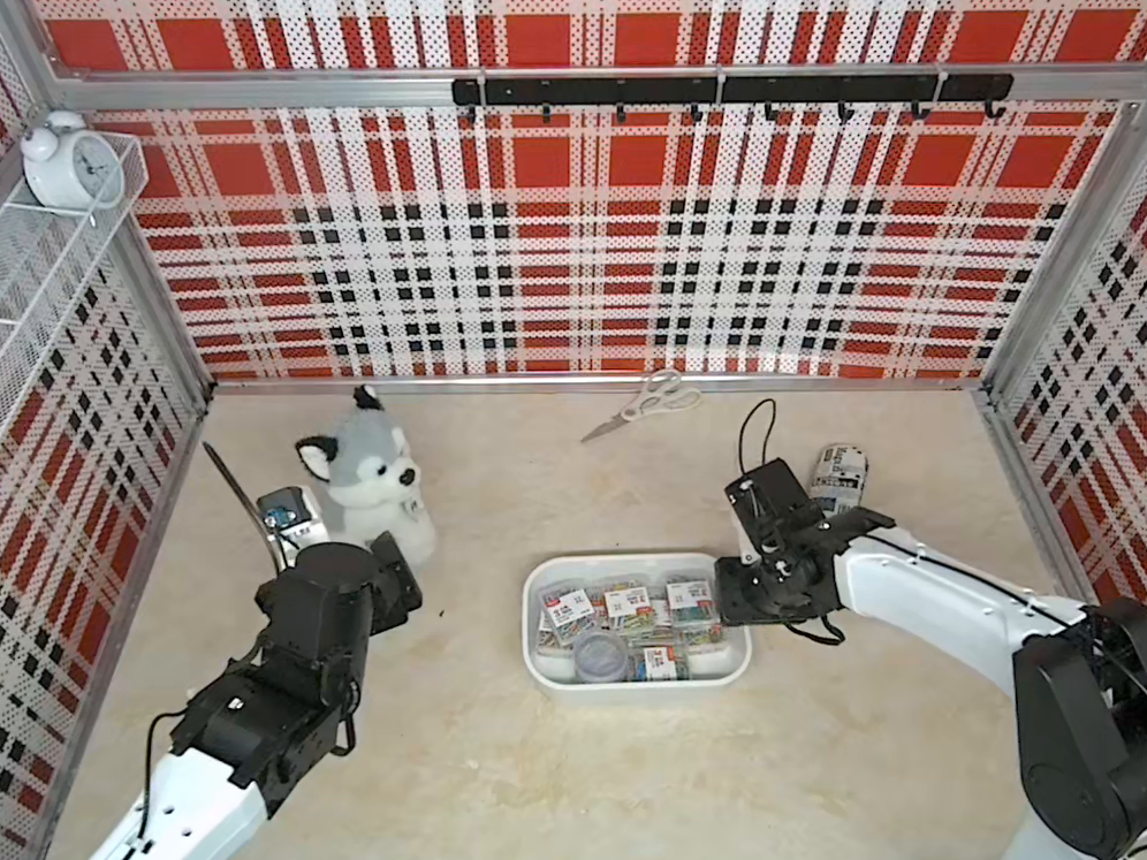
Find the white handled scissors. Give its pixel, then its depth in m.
(662, 389), 1.226 m
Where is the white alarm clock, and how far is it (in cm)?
(66, 166), 81.1 cm
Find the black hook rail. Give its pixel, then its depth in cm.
(691, 91), 90.4 cm
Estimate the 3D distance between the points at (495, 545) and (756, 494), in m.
0.399
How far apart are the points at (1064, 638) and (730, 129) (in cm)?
69.7
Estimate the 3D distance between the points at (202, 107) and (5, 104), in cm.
18.9
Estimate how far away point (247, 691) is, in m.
0.555
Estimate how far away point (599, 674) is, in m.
0.900
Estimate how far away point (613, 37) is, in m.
0.894
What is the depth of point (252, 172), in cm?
101.4
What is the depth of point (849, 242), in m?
1.113
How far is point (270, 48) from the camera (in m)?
0.901
